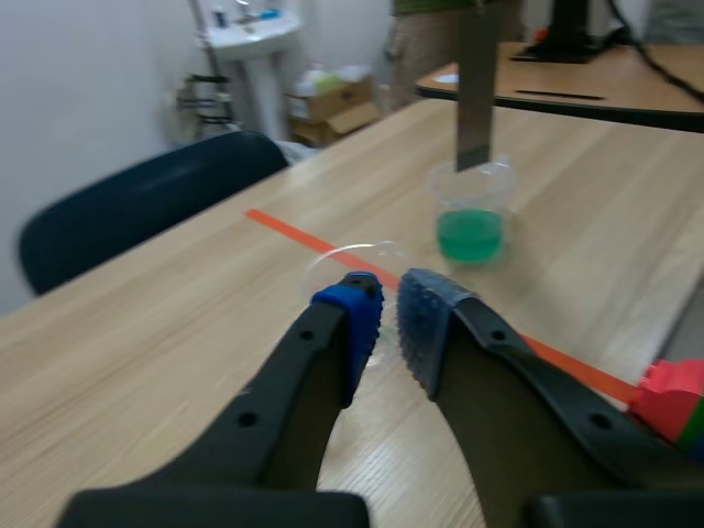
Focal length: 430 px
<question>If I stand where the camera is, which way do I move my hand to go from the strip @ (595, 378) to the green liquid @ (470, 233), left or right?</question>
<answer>left</answer>
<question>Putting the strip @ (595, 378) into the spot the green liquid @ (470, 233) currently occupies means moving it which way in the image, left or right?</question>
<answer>left</answer>
